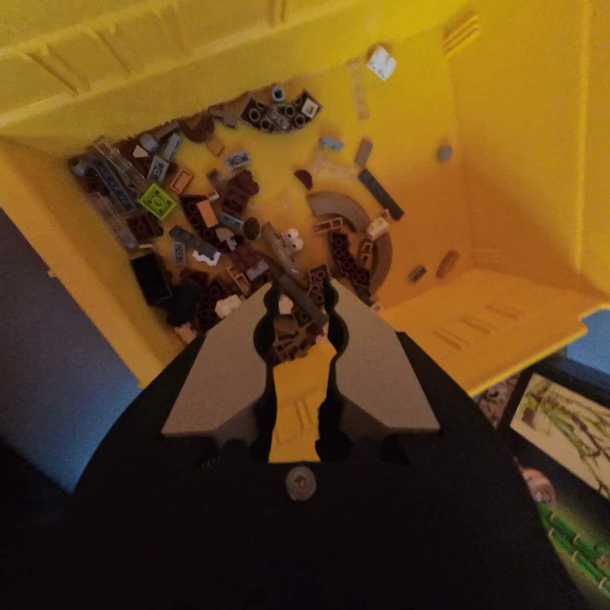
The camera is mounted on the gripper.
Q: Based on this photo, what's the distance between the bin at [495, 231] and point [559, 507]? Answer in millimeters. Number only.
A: 253
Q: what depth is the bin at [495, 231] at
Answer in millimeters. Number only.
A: 210
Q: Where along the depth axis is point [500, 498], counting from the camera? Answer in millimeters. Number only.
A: 51
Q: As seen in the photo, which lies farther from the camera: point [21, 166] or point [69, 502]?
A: point [21, 166]
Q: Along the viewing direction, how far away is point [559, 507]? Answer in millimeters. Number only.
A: 229
